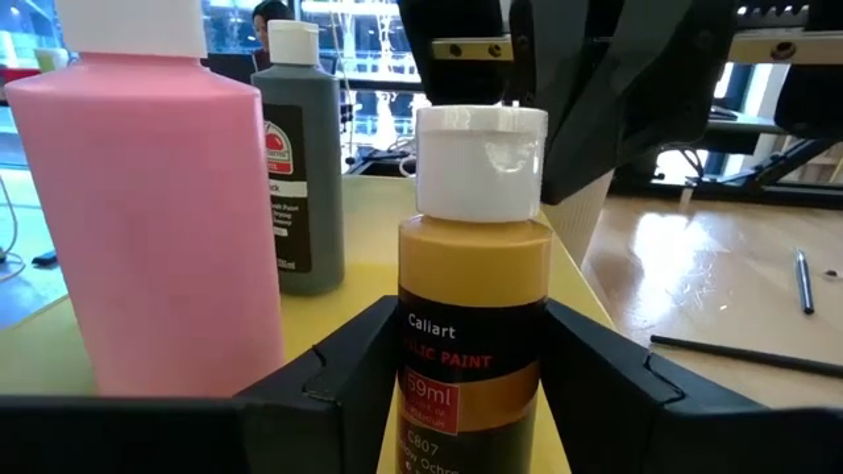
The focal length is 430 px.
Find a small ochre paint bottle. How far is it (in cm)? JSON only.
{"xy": [476, 242], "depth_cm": 8.0}
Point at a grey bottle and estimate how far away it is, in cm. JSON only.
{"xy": [299, 90], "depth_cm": 22.6}
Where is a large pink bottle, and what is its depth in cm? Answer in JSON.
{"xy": [141, 127], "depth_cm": 9.4}
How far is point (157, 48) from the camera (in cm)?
9.7
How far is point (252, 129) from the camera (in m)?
0.114
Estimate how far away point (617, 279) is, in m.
0.314
